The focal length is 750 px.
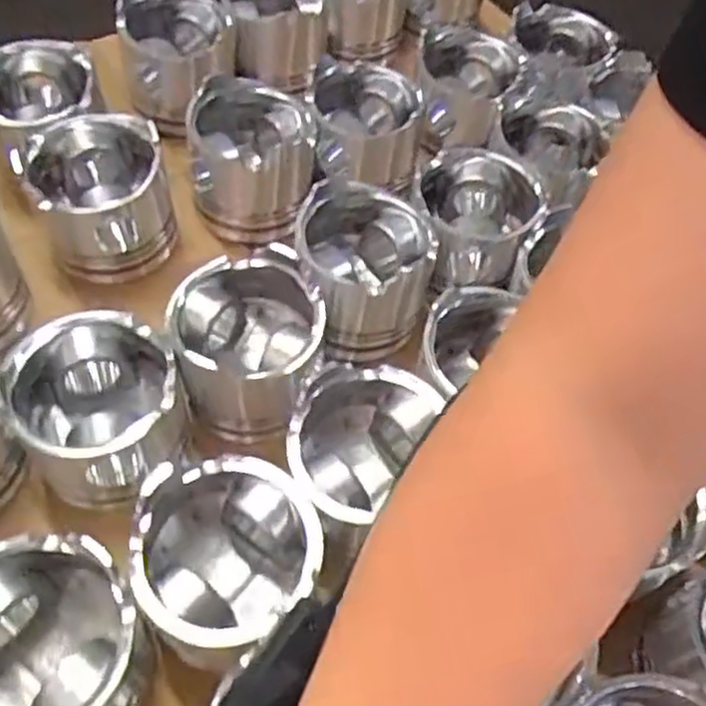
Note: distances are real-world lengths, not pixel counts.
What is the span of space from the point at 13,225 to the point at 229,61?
22.6cm

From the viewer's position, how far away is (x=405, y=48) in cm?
74.2

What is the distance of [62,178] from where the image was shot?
0.546 metres

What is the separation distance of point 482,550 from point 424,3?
63.9cm

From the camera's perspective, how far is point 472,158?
54.7 centimetres

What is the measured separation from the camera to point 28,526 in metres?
0.446

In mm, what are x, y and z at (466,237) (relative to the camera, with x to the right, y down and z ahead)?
(76, -77, 501)

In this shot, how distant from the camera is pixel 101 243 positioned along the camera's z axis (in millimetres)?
511

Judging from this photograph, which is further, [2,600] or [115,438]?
[115,438]

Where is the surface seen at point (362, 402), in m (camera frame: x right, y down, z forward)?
(0.006, 0.030, 0.451)

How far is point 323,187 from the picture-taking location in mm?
496

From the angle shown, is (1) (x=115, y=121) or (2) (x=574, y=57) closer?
(1) (x=115, y=121)

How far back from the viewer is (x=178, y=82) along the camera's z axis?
0.620m

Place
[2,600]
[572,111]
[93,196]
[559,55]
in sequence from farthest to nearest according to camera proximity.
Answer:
[559,55], [572,111], [93,196], [2,600]

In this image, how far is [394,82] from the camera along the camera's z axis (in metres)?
0.603

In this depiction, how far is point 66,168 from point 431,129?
11.49 inches

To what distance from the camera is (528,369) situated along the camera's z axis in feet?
0.743

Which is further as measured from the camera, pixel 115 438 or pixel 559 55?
pixel 559 55

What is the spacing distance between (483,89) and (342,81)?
0.470 ft

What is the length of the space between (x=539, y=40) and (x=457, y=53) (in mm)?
87

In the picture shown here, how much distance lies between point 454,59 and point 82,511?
18.81 inches

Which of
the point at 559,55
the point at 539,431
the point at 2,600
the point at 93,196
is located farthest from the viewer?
the point at 559,55

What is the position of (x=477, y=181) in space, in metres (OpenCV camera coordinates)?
(0.092, -0.126, 0.552)
